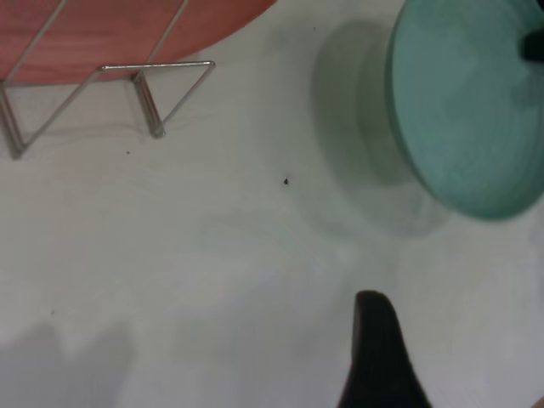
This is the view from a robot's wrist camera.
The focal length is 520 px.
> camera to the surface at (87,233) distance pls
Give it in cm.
29.7
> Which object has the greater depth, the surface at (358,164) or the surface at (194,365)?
surface at (358,164)
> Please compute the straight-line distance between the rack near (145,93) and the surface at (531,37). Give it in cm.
31.3
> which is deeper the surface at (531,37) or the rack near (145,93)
surface at (531,37)
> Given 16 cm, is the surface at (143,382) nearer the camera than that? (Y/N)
N
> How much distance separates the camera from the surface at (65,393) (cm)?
27.1
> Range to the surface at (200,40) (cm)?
32.7
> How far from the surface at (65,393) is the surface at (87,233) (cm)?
8.5
